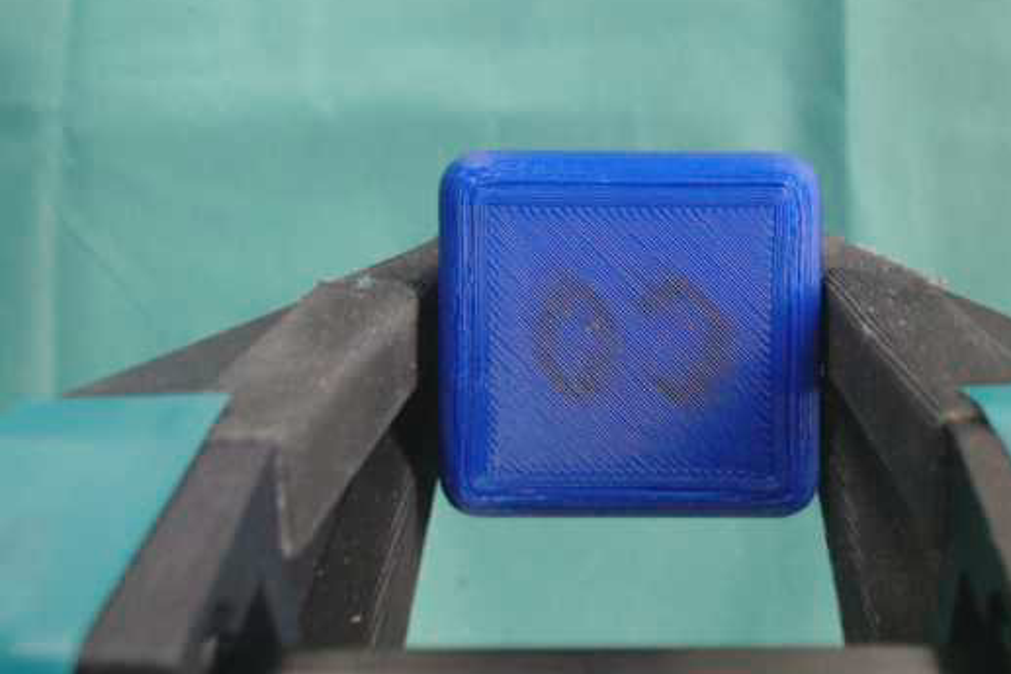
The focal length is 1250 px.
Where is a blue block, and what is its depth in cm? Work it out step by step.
Pixel: (632, 295)
Edges: (440, 333), (816, 333)
Size in the image = 816 − 440 = 376 px
Physical size ≈ 4.1 cm
Distance from the camera = focal length × physical size ÷ size in the image = 1250 × 4.1 ÷ 376 = 13.6 cm
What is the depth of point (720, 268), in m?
0.136
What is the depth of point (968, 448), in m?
0.098
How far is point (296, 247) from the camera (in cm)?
37.4
